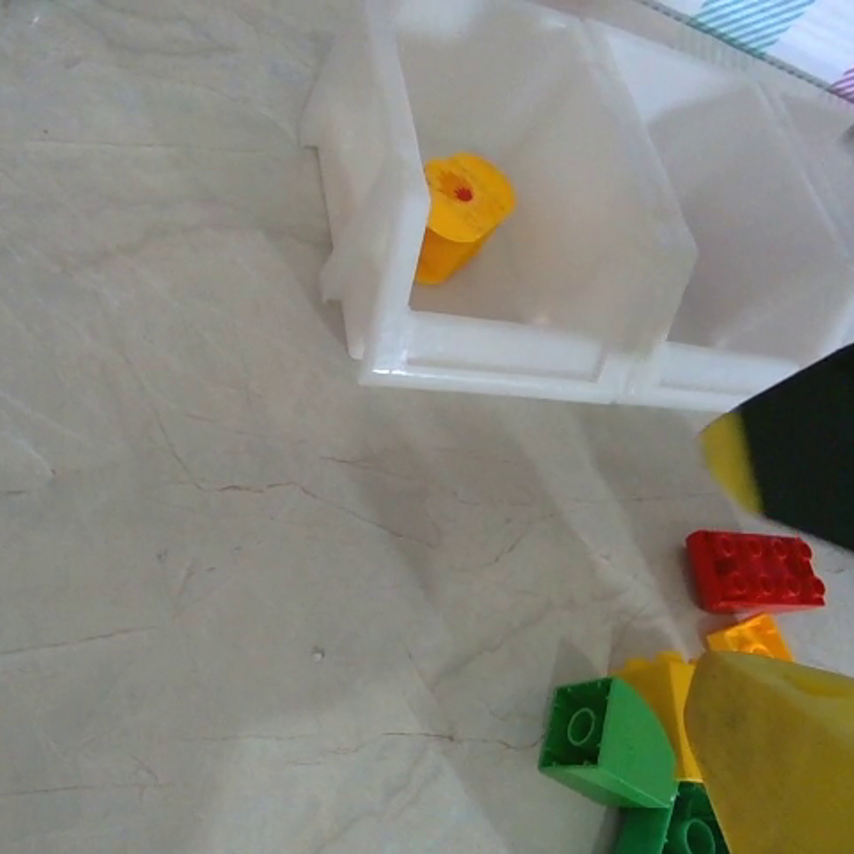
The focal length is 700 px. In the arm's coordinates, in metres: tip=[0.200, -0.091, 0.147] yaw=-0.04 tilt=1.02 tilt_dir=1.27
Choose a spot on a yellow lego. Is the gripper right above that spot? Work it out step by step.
Yellow lego: at (662, 680)
Spot straight below the gripper: (155, 761)
Error right in the image ≈ 0.168 m
Error up in the image ≈ 0.028 m
Image right, in the arm's axes = (cos(yaw), sin(yaw)) = (cos(-0.04), sin(-0.04)) = (0.999, -0.040)
Image up, in the arm's axes = (-sin(yaw), cos(yaw)) = (0.040, 0.999)
Move = error right * image right + error up * image up = 0.168 * (0.999, -0.040) + 0.028 * (0.040, 0.999) = (0.169, 0.021) m
Target = tip + move = (0.200, -0.091) + (0.169, 0.021) = (0.369, -0.070) m
Distance to move = sqrt(0.169^2 + 0.021^2) = 0.170 m
Lined up (within 0.02 m)? 0.170 >= 0.02, so no
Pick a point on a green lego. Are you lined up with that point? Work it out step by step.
Green lego: at (607, 748)
Spot straight below the gripper: (155, 761)
Error right in the image ≈ 0.136 m
Error up in the image ≈ 0.004 m
Image right, in the arm's axes = (cos(yaw), sin(yaw)) = (cos(-0.04), sin(-0.04)) = (0.999, -0.040)
Image up, in the arm's axes = (-sin(yaw), cos(yaw)) = (0.040, 0.999)
Move = error right * image right + error up * image up = 0.136 * (0.999, -0.040) + 0.004 * (0.040, 0.999) = (0.136, -0.001) m
Target = tip + move = (0.200, -0.091) + (0.136, -0.001) = (0.336, -0.092) m
Distance to move = sqrt(0.136^2 + (-0.001)^2) = 0.136 m
Lined up (within 0.02 m)? 0.136 >= 0.02, so no
